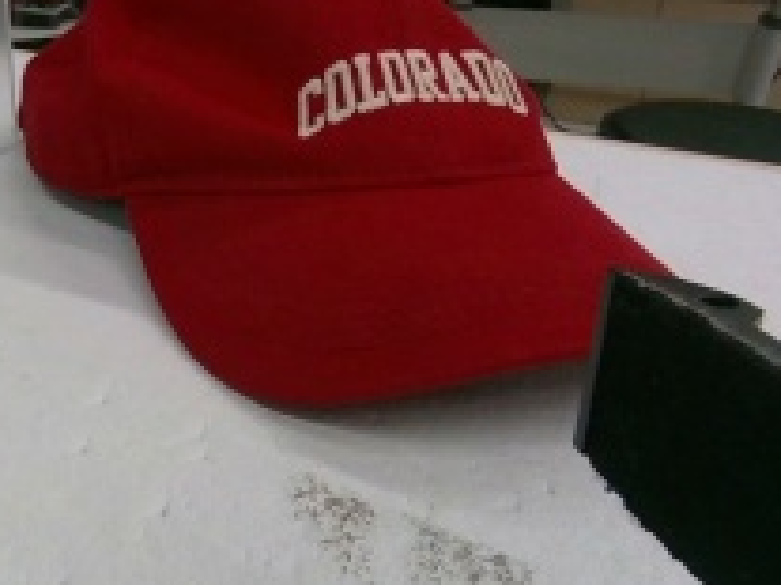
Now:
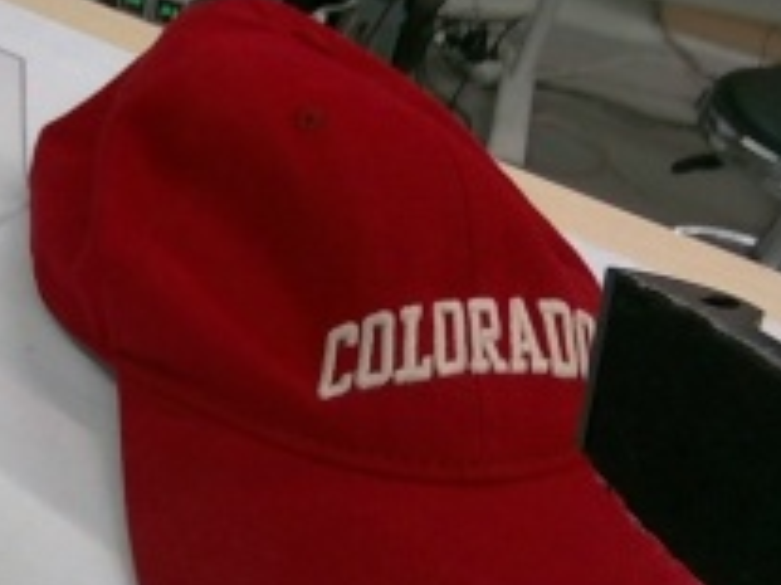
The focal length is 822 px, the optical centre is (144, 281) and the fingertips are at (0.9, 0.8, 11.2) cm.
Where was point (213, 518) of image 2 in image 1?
[228, 253]
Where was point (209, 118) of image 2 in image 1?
out of view
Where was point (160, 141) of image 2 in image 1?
out of view
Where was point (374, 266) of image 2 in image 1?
[325, 33]
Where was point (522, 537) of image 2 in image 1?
[489, 212]
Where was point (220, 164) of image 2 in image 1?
out of view
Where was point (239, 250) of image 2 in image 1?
[213, 56]
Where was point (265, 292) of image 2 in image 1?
[241, 79]
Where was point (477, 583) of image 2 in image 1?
[459, 239]
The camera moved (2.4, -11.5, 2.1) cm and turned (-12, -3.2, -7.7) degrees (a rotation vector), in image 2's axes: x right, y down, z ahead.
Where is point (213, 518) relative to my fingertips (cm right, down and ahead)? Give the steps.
Match in image 1: (228, 253)
Lens distortion: small
Without the rotation = (228, 253) rotated by (12, 3.2, 7.7) degrees = (293, 92)
Shift in y = 92 − 518 = -426 px
Pixels from centre = 92 − 281 = -189 px
Depth = (focal length × move down − pixels from centre × move ahead) ÷ shift = (822 × (-11.5) − (-189) × 2.1) ÷ (-426) = (-9453 − (-396.9)) ÷ (-426) = -9056.1 ÷ (-426) = 21.3 cm
Right of the camera = (x − centre x) × depth ÷ focal length = (213 − 144) × 21.3 ÷ 822 = 1.8 cm
Down from the camera = (y − centre y) × depth ÷ focal length = (518 − 281) × 21.3 ÷ 822 = 6.1 cm
From the fingertips = (right, down, depth) − fingertips = (1.8, 6.1, 21.3) − (0.9, 0.8, 11.2) = (0.9, 5.3, 10.1) cm
Is that point where the fingertips would close? no
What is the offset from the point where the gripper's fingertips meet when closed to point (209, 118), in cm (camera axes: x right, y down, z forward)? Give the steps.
Match in image 1: out of view, so can't triangulate
Depth ≈ 23.1 cm
Right of the camera = (x − centre x) × depth ÷ focal length = (209 − 144) × 23.1 ÷ 822 = 1.8 cm
Down from the camera = (y − centre y) × depth ÷ focal length = (118 − 281) × 23.1 ÷ 822 = -4.6 cm
From the fingertips = (right, down, depth) − fingertips = (1.8, -4.6, 23.1) − (0.9, 0.8, 11.2) = (0.9, -5.4, 11.9) cm
Is that point where the fingertips would close? no
